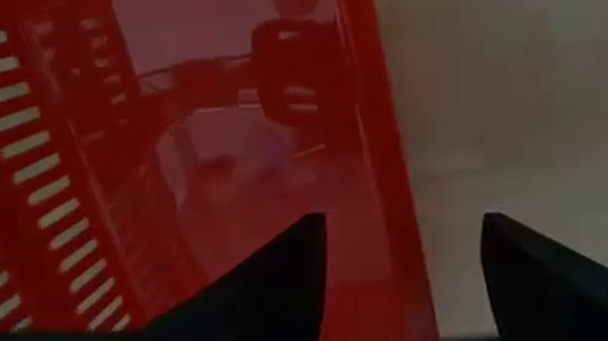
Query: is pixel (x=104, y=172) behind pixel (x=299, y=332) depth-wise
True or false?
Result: true
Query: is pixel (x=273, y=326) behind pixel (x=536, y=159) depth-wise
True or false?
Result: false
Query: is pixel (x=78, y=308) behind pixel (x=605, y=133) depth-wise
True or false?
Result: true
